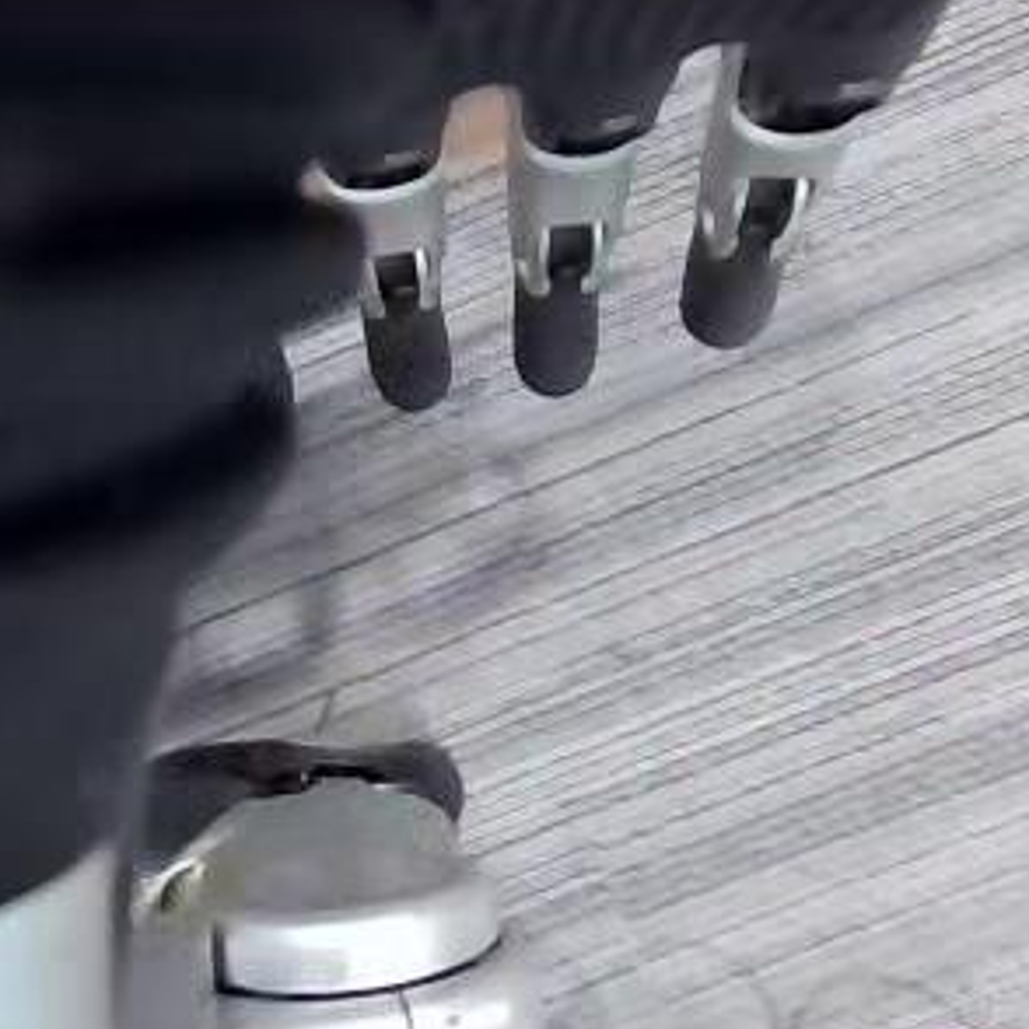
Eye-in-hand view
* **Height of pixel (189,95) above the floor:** 598 mm
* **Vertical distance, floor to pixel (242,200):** 591 mm
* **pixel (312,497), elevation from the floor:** 0 mm
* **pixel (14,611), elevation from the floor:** 590 mm
